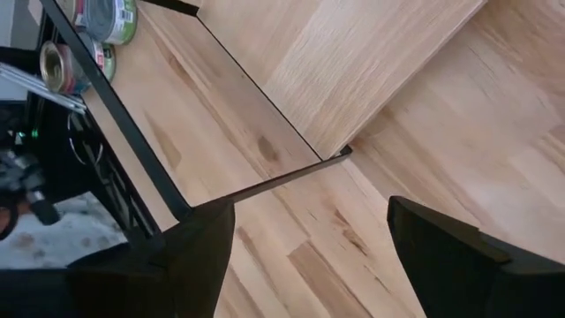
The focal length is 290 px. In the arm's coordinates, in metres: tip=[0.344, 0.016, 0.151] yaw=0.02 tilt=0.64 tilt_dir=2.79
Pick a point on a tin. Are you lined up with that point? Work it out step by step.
Tin: pixel (110, 14)
Spot straight below the gripper: (409, 160)
Error right in the picture: about -0.384 m
Error up in the picture: about 0.176 m
Picture right, in the arm's axes = (cos(yaw), sin(yaw)) = (cos(0.02), sin(0.02)) = (1.000, 0.020)
Picture up, in the arm's axes = (-sin(yaw), cos(yaw)) = (-0.020, 1.000)
Move = error right * picture right + error up * picture up = -0.384 * (1.000, 0.020) + 0.176 * (-0.020, 1.000) = (-0.388, 0.168) m
New position = tip + move = (0.344, 0.016) + (-0.388, 0.168) = (-0.044, 0.184) m
Length of the move = sqrt((-0.388)^2 + 0.168^2) = 0.423 m
Lined up (within 0.02 m)? 0.423 >= 0.02, so no
